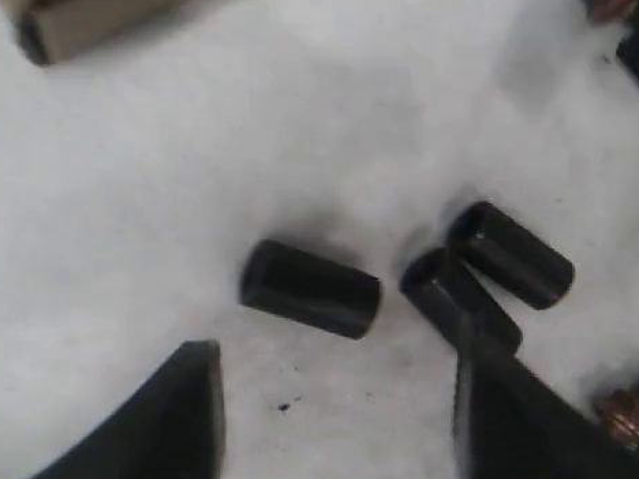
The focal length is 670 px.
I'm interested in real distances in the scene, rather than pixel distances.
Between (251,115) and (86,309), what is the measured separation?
65 mm

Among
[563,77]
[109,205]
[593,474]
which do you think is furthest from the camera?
[563,77]

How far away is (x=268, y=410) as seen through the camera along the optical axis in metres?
0.187

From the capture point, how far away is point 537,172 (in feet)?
0.691

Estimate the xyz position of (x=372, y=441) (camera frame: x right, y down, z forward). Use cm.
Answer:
(1.5, 5.8, 19.8)

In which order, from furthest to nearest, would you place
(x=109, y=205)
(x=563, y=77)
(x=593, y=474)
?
(x=563, y=77), (x=109, y=205), (x=593, y=474)

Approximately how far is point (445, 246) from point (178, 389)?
120 millimetres

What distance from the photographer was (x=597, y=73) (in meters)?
0.216

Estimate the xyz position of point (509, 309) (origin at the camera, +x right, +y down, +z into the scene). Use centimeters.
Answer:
(5.9, 2.1, 21.0)

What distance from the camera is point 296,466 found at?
191 millimetres

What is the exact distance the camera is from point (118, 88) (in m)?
0.170

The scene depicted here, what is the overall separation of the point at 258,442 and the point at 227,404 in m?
0.014

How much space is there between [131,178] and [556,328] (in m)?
0.138

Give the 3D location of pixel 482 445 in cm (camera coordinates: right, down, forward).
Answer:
(2.5, 3.1, 10.3)

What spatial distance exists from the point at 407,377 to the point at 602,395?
7.1cm

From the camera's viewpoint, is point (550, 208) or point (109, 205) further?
point (550, 208)

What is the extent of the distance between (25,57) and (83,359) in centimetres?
7.5

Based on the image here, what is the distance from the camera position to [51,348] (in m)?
0.168

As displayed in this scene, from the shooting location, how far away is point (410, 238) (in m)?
0.198

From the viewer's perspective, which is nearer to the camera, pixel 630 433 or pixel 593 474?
pixel 593 474

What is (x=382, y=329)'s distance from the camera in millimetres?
197

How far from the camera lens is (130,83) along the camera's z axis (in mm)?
171

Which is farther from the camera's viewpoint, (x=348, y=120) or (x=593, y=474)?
(x=348, y=120)
